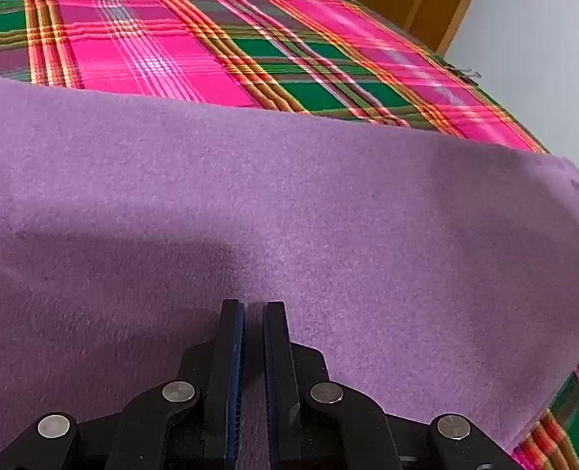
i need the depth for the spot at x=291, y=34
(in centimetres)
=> 34.6 centimetres.
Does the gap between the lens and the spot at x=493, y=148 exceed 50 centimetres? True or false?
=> False.
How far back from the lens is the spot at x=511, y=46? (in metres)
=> 0.992 metres.
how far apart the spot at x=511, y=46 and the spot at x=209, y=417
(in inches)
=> 51.1 inches.
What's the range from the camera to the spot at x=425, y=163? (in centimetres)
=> 22.7 centimetres.
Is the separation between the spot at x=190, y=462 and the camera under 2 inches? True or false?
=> False.
